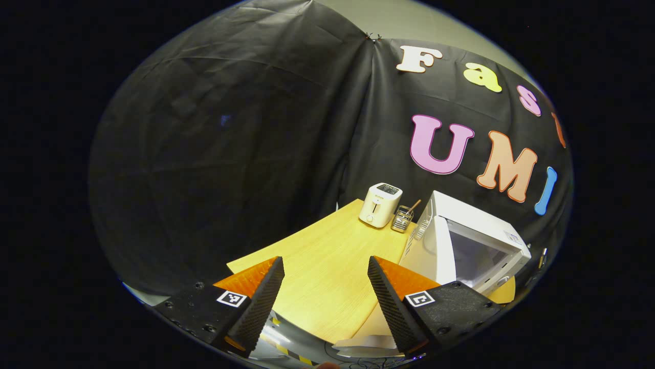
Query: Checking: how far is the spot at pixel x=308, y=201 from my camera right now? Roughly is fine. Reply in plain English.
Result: Depth: 88cm.
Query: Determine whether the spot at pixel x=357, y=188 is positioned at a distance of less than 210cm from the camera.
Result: Yes.
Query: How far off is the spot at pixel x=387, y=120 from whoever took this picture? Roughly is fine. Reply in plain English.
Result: It's about 80cm away.
